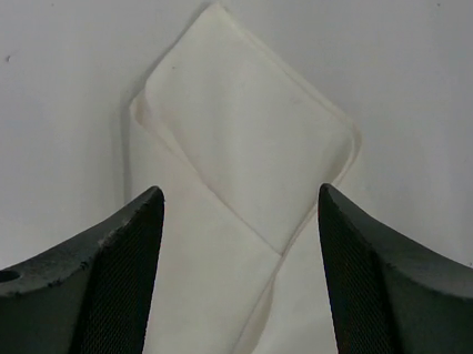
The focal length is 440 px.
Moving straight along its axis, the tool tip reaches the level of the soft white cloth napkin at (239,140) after 17.0 centimeters.
